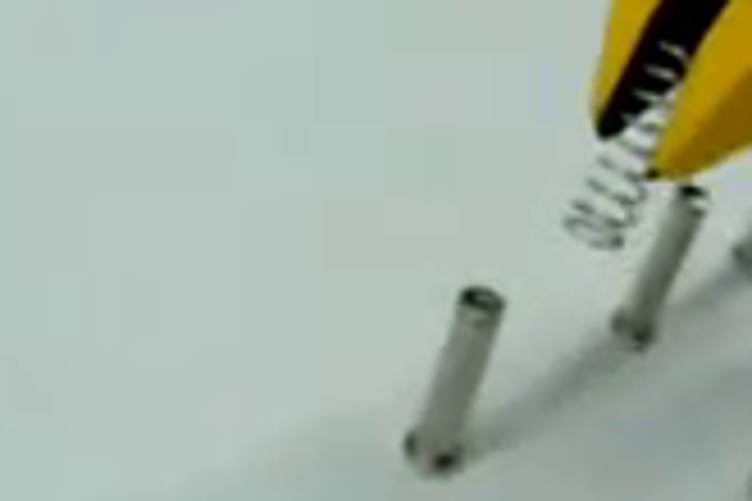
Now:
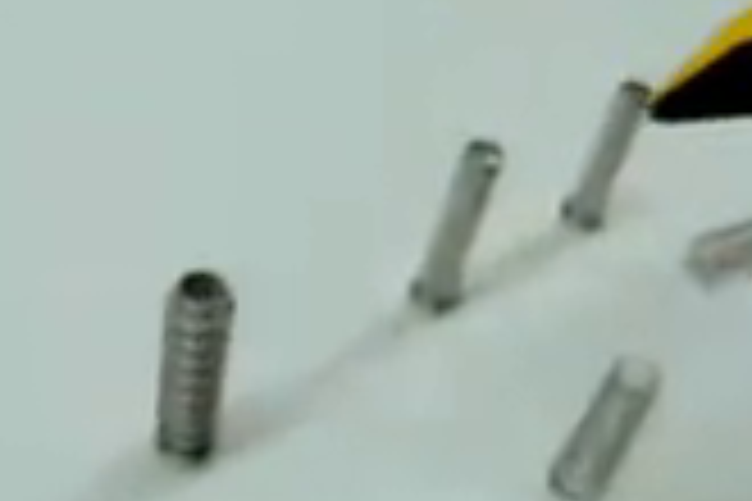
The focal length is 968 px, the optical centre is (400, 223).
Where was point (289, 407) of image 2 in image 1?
[506, 429]
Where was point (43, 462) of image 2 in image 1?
[290, 476]
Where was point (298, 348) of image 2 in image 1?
[509, 374]
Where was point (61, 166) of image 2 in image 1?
[270, 204]
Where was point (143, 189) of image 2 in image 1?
[351, 228]
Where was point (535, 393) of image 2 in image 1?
[722, 419]
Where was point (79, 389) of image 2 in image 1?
[317, 410]
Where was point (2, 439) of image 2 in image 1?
[247, 455]
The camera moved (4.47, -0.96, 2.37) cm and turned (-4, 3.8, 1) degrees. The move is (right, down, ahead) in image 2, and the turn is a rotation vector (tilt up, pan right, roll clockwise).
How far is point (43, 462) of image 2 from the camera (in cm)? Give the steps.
Same point in image 1: (290, 476)
Lens distortion: too large to triangulate
Depth by eye ≈ 22.5 cm
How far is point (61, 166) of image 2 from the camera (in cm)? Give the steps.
Same point in image 1: (270, 204)
Lens distortion: too large to triangulate
Depth by eye ≈ 30.8 cm
